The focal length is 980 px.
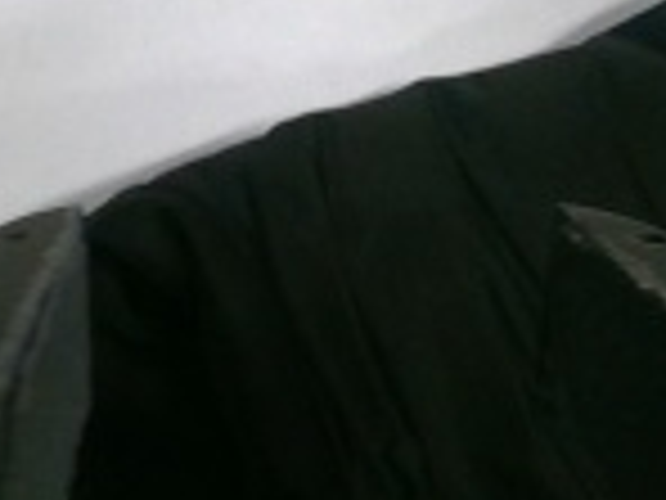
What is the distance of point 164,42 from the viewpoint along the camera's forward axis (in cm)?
18.3

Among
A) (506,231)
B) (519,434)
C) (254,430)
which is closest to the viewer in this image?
(254,430)

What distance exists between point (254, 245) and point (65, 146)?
3.8cm

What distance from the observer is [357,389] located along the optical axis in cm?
15.0

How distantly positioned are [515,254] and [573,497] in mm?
48

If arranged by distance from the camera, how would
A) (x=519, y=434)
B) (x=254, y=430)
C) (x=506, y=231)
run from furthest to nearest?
(x=506, y=231) → (x=519, y=434) → (x=254, y=430)

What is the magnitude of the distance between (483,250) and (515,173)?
2.2 centimetres

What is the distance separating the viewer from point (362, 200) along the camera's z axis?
174 millimetres

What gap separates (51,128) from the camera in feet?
0.539

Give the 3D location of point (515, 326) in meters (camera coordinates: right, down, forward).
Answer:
(0.031, 0.013, 0.174)

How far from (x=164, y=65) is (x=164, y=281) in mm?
58

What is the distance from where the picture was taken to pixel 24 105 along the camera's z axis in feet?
0.538

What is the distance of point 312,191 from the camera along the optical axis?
0.169 meters

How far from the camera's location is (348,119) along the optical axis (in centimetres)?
18.2

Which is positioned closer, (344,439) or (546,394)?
(344,439)

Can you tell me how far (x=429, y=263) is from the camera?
0.173 m

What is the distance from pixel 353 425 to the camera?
0.145 metres

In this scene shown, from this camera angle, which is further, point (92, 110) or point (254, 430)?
point (92, 110)

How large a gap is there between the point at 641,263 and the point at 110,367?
70 mm

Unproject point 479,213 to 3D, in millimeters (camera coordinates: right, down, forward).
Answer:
(27, -7, 186)

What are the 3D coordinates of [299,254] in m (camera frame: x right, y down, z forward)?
(-0.006, 0.001, 0.161)

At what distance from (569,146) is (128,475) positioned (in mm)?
121

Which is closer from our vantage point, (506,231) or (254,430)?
(254,430)
